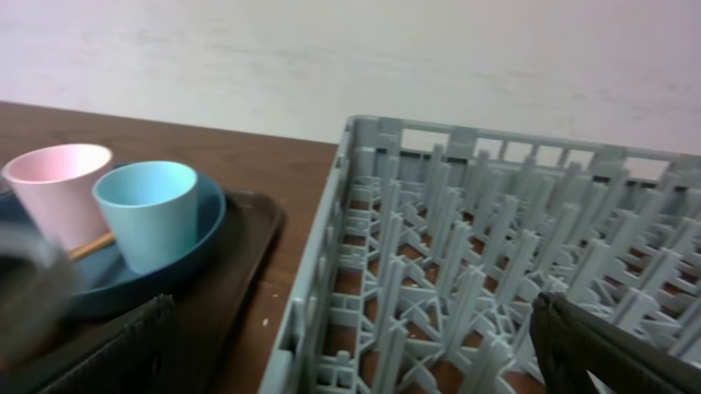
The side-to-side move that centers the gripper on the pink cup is 23.1 cm to the left.
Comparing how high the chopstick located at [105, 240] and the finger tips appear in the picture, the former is higher.
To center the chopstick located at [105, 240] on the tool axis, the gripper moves 20.9 cm to the left and 9.0 cm down.
